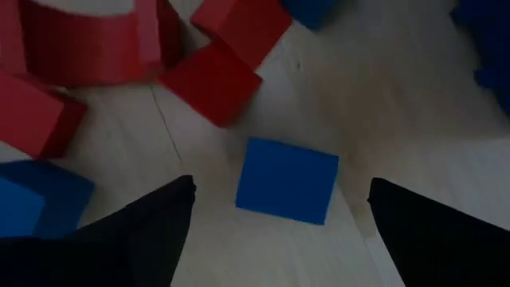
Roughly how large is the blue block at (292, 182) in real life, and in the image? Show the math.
True span ≈ 3.8 cm
Edge pixels: (242, 171), (332, 191)
Span in the image = √((332 - 242)² + (191 - 171)²) = 92 px
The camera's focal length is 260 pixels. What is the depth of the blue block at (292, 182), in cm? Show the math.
Distance = focal length × true span / span in the image = 260 × 3.8 / 92 = 10.7 cm
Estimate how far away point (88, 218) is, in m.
0.131
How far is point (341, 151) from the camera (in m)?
0.129
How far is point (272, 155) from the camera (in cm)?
10.7
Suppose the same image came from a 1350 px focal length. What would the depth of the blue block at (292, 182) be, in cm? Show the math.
Distance = focal length × true span / span in the image = 1350 × 3.8 / 92 = 55.8 cm
